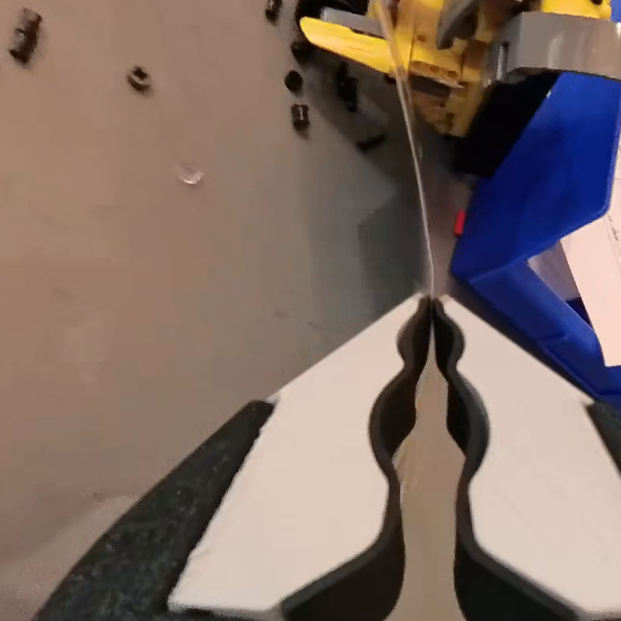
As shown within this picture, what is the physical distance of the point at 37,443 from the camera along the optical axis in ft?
0.61

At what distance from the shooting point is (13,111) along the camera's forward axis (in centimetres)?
20.2

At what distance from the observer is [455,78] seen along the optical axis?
0.24 m

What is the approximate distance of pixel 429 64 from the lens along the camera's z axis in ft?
0.79

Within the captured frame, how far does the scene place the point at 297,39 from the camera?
26.7 centimetres
